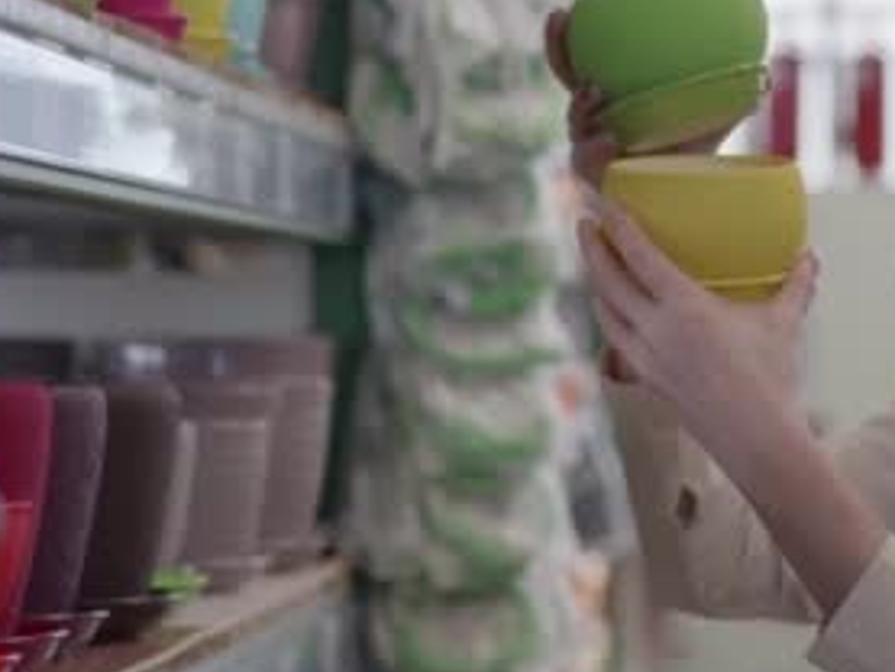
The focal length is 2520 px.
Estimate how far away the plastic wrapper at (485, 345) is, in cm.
248.6
